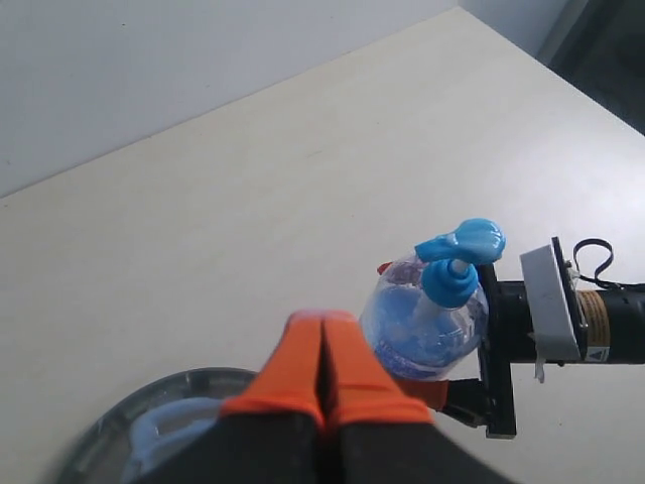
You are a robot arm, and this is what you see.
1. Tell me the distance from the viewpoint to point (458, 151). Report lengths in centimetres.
71.6 centimetres.
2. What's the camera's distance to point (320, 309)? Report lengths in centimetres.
54.2 centimetres.
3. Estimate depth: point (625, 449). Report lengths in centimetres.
50.1 centimetres.
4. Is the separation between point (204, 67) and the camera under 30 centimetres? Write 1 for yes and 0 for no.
0
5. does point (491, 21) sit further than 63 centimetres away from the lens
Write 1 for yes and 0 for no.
1
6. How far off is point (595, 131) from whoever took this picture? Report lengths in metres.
0.784 metres.
